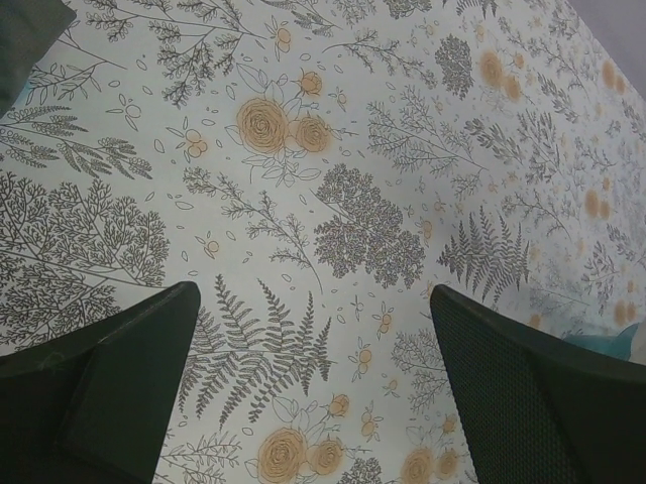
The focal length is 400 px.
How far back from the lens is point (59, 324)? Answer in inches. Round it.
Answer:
It's about 8 in away.
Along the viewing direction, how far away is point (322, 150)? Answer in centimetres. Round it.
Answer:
The camera is 31 cm from point (322, 150).
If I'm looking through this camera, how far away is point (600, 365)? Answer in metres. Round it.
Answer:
About 0.07 m from the camera.
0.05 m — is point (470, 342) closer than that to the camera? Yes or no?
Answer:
No
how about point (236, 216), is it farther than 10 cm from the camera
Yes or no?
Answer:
Yes
